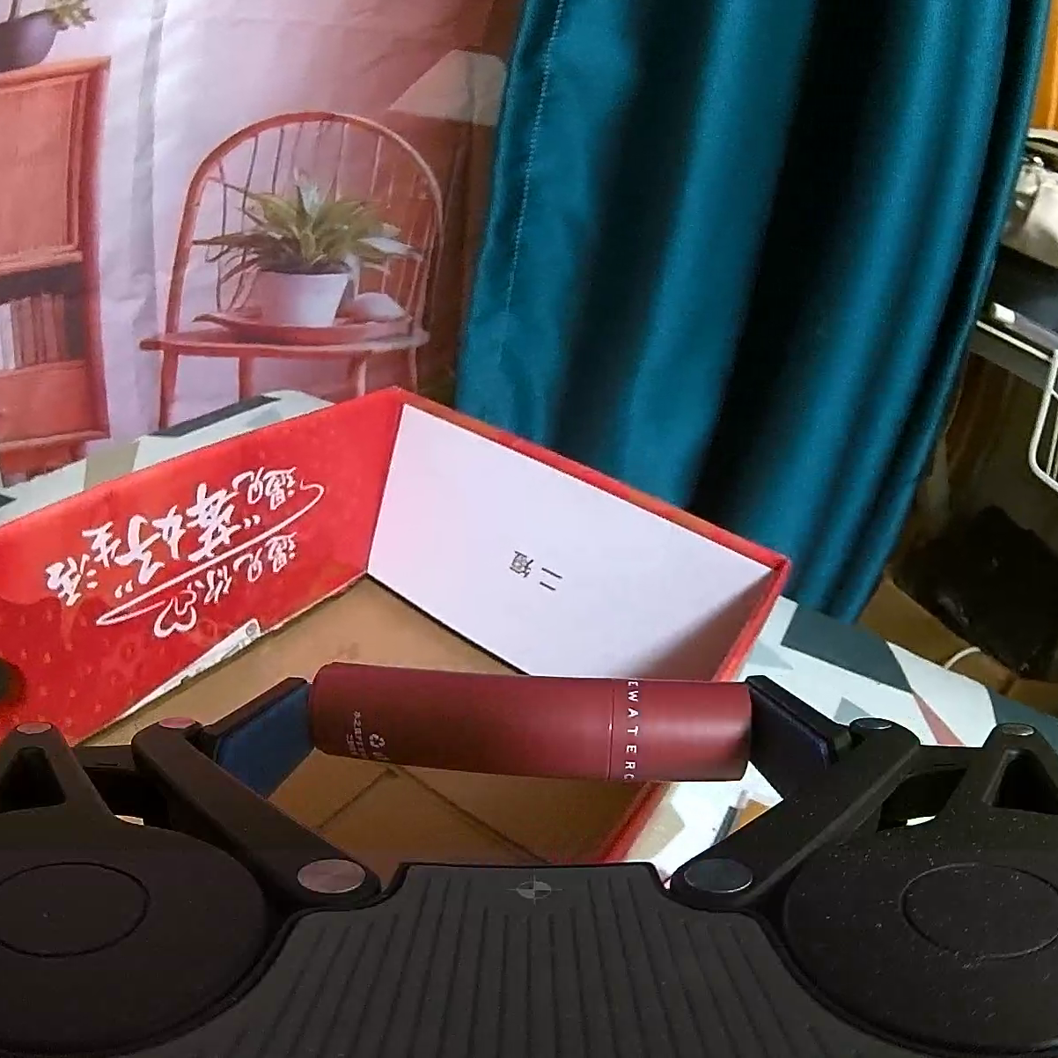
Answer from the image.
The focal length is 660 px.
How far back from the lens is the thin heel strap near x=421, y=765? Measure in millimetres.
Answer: Thin heel strap not visible
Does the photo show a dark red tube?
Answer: Yes
